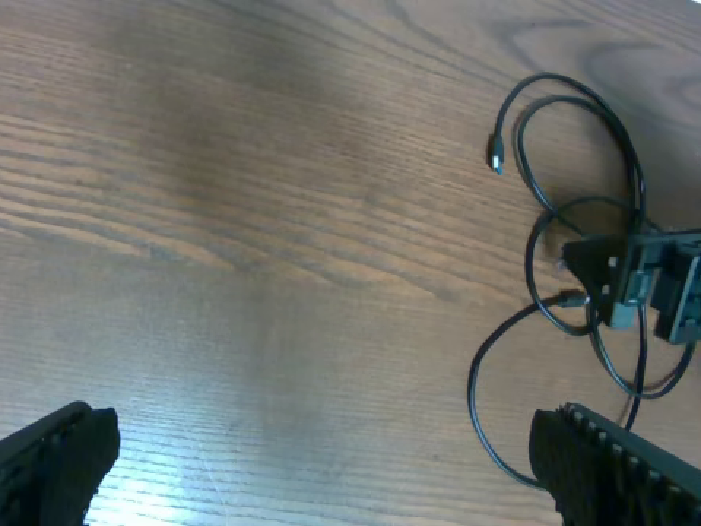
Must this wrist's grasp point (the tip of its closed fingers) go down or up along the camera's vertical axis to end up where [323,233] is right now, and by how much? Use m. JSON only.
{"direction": "up", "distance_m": 0.057}

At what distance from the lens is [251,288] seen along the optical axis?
1.130 ft

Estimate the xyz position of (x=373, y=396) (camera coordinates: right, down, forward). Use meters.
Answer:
(0.017, 0.102, 0.362)

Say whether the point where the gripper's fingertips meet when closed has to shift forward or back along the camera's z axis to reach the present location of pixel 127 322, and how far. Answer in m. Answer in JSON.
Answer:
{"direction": "forward", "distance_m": 0.222}

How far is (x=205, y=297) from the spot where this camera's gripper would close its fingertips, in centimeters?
25.8

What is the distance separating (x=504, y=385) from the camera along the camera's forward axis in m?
0.397

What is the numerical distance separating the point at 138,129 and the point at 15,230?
10.6 centimetres

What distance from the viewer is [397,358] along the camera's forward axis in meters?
0.372

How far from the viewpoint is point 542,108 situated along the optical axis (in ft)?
1.442

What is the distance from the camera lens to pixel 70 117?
320mm

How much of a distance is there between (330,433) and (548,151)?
0.310m

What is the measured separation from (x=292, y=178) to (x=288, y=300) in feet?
0.304

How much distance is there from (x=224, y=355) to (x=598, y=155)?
0.380 meters

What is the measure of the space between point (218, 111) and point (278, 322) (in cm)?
16.4

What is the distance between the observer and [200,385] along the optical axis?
0.327 metres

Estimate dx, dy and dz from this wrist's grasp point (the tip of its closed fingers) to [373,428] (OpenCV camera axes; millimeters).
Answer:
(22, 92, 265)

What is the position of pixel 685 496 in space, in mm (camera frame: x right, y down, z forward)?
(45, 31, 65)

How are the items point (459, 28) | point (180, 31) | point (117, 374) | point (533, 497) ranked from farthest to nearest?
point (459, 28) → point (533, 497) → point (180, 31) → point (117, 374)

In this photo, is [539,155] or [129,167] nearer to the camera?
[129,167]

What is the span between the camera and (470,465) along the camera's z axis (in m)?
0.381

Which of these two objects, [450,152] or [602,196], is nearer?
[450,152]

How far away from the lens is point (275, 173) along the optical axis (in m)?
0.359

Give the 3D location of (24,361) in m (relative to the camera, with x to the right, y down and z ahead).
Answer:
(-0.213, 0.064, 0.296)

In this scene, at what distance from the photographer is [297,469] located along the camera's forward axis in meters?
0.340

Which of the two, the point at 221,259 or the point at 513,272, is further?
the point at 513,272

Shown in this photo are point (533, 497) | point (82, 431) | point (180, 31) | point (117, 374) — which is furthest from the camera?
point (533, 497)

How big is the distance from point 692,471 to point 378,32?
0.398 m
